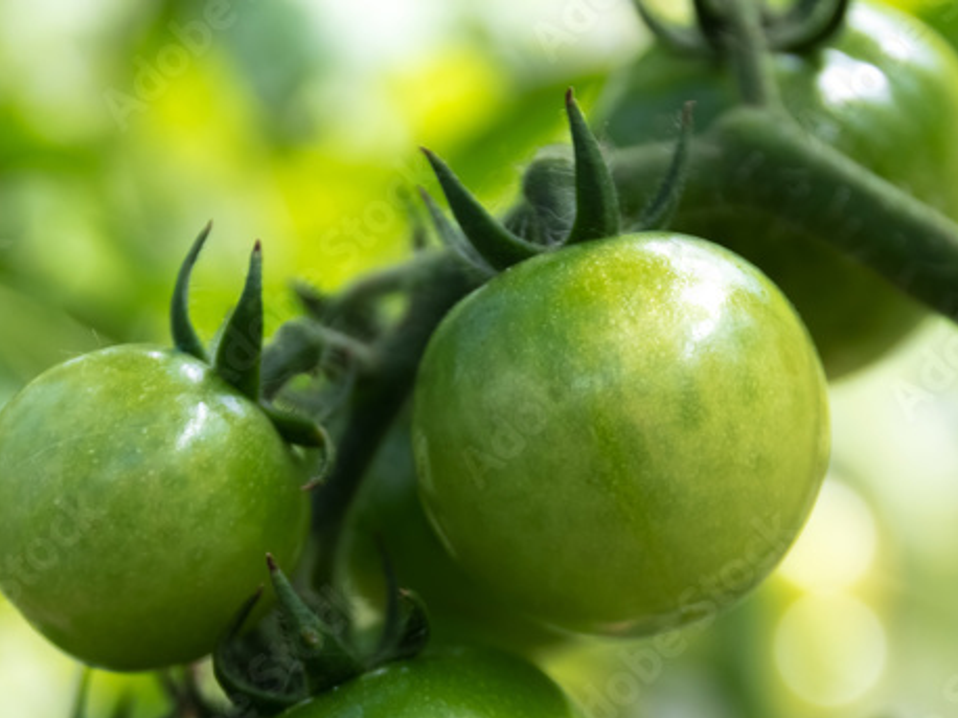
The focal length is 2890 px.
Determine the distance from the tomato calyx at (551, 204) to the tomato branch at (841, 214).
3 centimeters
Determine the distance from the point at (605, 484) to the pointed sepal at (245, 331).
5 centimeters
Determine the distance from the point at (130, 476) to the tomato on vine at (616, 413).
5 centimeters
Looking at this photo, what's the depth of the point at (733, 329)?
31 centimeters
How far from the camera would you say the tomato on vine at (616, 413) is?
31 centimeters
depth of the tomato calyx at (551, 204)
34 centimeters
Depth of the point at (605, 484) from the viewer?
31 centimeters
